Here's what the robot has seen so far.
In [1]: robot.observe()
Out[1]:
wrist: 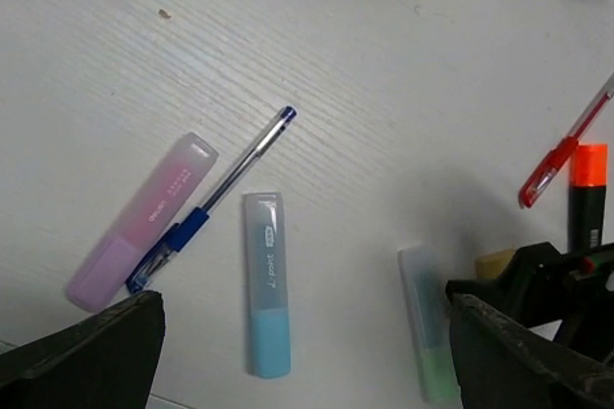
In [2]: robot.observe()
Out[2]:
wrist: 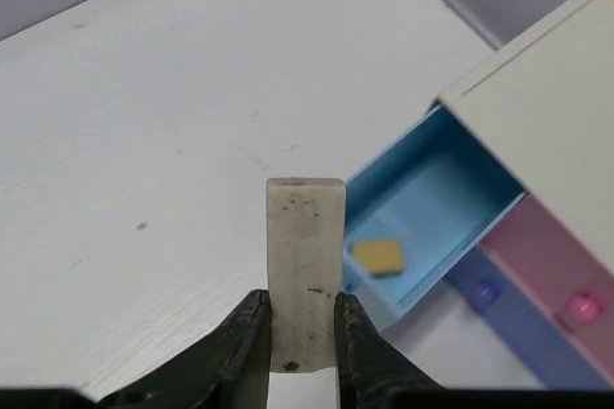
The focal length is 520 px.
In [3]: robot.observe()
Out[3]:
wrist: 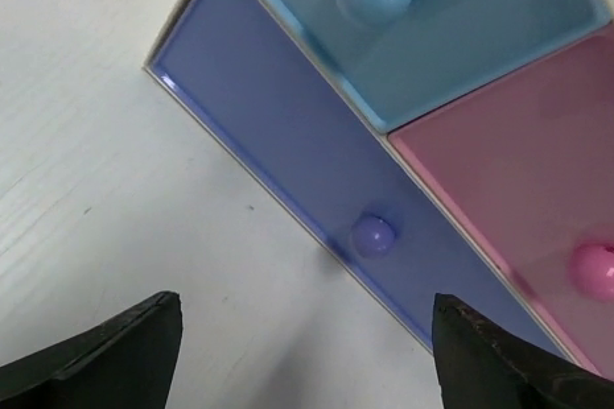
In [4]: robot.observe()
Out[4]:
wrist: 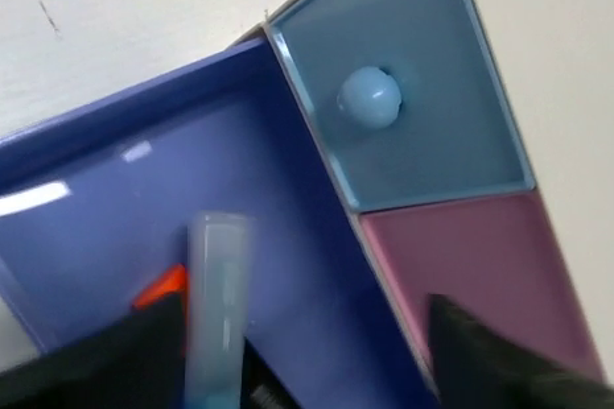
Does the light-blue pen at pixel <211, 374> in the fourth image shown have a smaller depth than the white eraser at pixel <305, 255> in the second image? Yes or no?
no

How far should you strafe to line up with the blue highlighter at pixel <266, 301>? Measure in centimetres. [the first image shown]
left: 3.1

